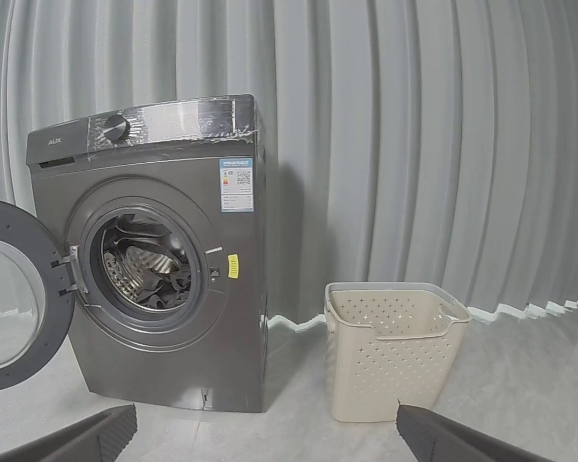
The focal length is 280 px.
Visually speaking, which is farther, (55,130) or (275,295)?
(275,295)

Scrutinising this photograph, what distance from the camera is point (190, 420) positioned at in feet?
2.19

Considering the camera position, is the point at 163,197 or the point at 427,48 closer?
the point at 163,197

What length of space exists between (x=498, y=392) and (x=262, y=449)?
83.8 centimetres

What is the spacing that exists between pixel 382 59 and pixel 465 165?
56.5cm

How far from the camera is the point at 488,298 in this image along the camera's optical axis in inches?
50.00

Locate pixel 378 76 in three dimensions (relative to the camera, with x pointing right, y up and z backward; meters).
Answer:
(0.359, 0.618, -1.031)

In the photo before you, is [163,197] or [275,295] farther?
[275,295]

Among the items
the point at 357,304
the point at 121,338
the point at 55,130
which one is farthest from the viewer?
the point at 357,304

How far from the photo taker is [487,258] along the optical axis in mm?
1221

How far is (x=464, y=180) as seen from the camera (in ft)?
3.74

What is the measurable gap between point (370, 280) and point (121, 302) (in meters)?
1.00

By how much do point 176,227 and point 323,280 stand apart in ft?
2.57

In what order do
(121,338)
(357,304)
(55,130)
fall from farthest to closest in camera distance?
(357,304) → (121,338) → (55,130)

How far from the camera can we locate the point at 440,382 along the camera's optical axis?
0.66 m

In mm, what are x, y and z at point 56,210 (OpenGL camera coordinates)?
(-576, 70, -561)

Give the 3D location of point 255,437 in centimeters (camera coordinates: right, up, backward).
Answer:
(-8.2, -56.1, -63.1)

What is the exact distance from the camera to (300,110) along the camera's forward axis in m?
1.04

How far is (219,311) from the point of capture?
0.63m

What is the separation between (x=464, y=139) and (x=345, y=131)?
0.54 meters

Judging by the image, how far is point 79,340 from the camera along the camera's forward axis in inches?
25.20

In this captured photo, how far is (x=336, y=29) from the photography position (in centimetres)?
98.8

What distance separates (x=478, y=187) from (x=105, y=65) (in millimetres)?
1667
